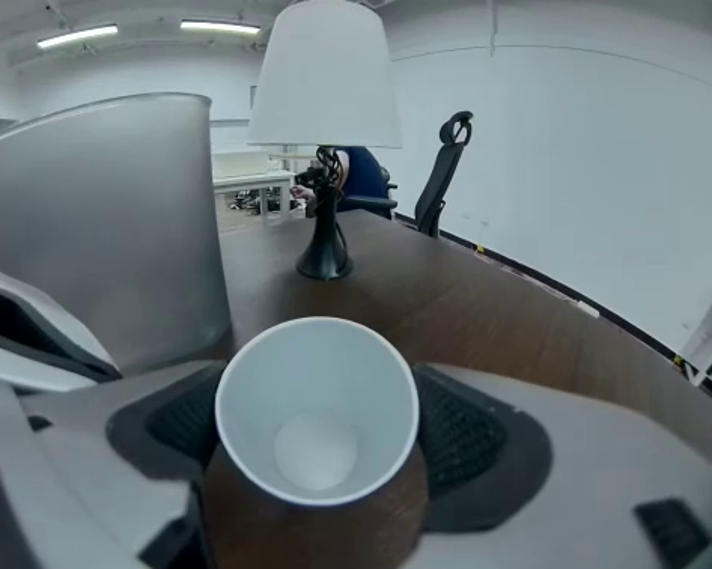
Q: What is the distance between the spot at column 318, row 79 and the spot at column 321, row 313, measured point to point? Measure in inches.
A: 10.5 inches
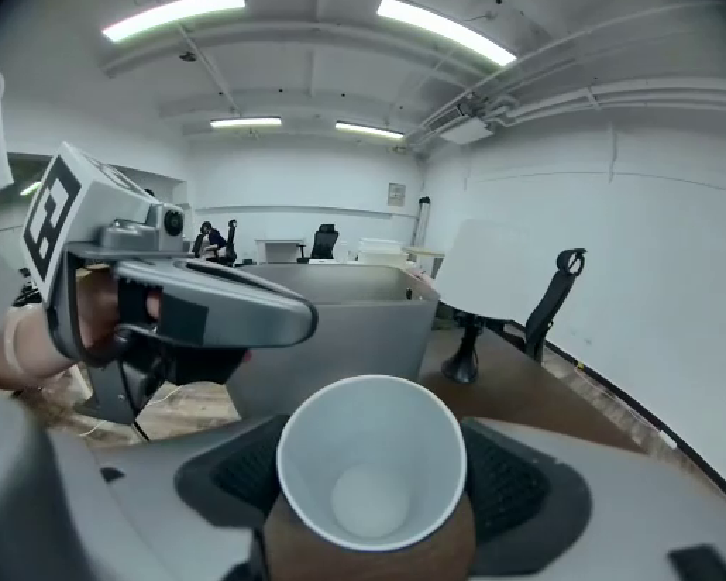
Q: What is the distance between the spot at column 456, row 303 and the spot at column 375, row 224, measured point to point? Measure in inches.
A: 205.0 inches
